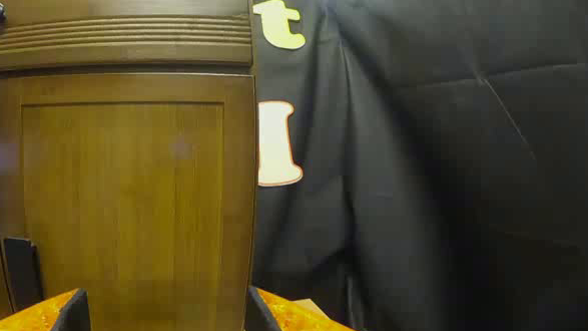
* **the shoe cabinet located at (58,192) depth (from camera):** 24.5 centimetres
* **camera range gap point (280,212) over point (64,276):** 81.1 centimetres
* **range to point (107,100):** 25.6 centimetres
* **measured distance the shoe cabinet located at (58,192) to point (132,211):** 7.8 centimetres
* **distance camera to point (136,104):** 26.8 centimetres
